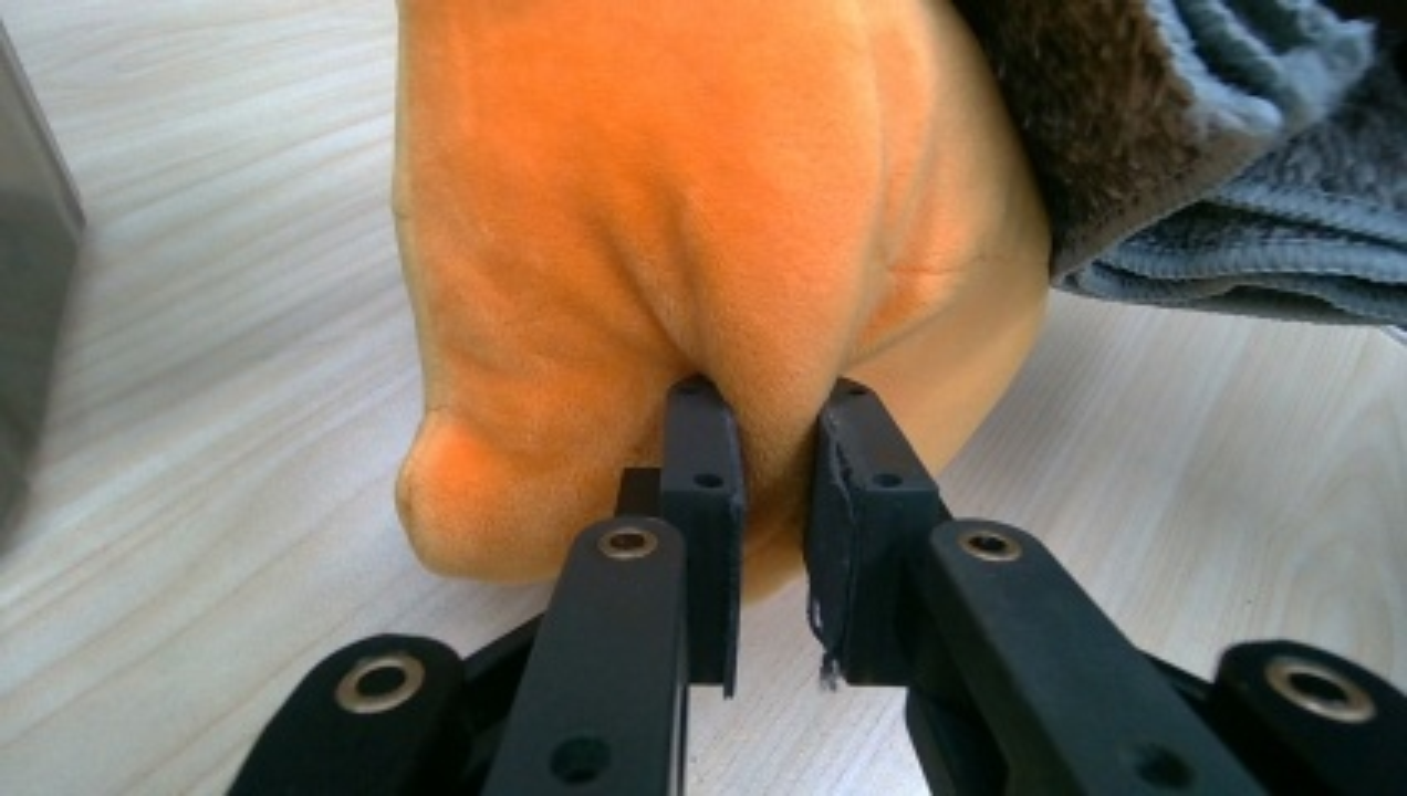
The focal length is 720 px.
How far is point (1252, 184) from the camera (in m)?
0.118
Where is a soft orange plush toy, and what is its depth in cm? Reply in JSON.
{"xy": [715, 190], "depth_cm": 9.7}
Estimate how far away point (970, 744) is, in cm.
6.5
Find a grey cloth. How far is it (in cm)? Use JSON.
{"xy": [1209, 111], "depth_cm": 9.6}
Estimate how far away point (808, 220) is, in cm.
9.7
